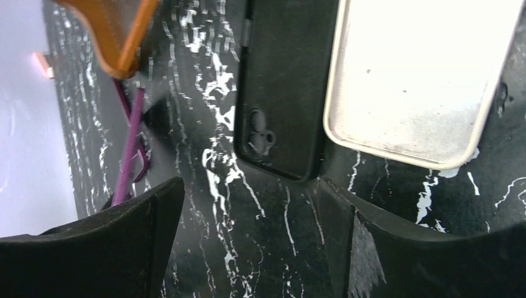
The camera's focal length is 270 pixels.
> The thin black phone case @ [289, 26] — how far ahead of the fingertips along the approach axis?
0.099 meters.
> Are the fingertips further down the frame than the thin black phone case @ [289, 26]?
Yes.
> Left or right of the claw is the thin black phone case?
Right.
